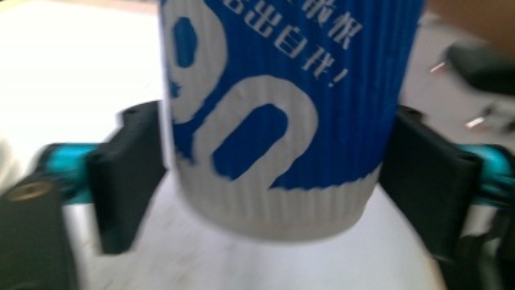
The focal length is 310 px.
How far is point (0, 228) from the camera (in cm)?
5.5
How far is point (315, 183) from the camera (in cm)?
8.2
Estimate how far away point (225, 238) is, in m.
0.197
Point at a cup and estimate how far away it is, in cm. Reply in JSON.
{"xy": [292, 18], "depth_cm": 6.5}
